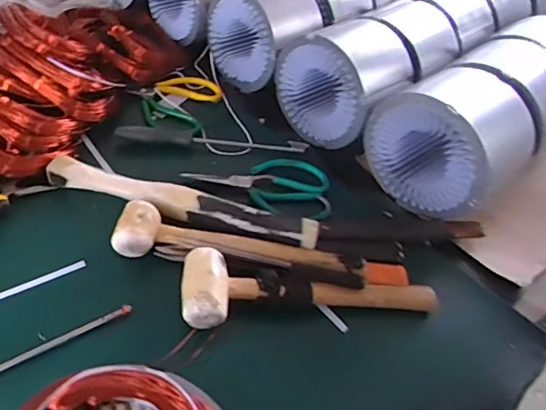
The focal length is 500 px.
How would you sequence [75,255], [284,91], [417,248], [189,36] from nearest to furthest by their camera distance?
1. [75,255]
2. [417,248]
3. [284,91]
4. [189,36]

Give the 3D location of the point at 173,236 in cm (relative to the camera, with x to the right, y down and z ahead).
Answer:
(-10.8, 3.3, 54.4)

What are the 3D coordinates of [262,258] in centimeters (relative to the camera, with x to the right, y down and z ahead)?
(-1.3, 5.5, 54.4)

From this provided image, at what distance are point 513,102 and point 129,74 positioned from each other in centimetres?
52.5

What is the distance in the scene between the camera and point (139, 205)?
55.2 centimetres

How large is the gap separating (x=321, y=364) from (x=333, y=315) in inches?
2.11

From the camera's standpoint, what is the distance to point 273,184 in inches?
25.71

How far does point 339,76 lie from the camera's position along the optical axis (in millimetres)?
647

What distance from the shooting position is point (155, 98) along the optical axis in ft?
2.411

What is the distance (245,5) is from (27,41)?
1.038ft

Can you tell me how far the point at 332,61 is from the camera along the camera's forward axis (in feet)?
2.120

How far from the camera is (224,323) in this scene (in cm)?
50.6

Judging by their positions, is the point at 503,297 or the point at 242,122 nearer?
the point at 503,297

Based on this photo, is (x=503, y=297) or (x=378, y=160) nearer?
(x=503, y=297)

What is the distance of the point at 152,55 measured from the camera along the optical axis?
81.1 centimetres

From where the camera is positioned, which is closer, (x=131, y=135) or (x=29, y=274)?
(x=29, y=274)

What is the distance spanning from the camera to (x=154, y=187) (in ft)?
1.885

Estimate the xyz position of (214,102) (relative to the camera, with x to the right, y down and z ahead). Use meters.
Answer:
(-0.092, -0.158, 0.761)

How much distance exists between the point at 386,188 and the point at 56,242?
42.0 centimetres

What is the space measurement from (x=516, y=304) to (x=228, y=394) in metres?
0.327

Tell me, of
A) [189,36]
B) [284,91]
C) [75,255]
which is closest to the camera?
[75,255]

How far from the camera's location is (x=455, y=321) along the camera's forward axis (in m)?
0.568

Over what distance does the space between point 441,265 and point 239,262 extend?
0.235 metres
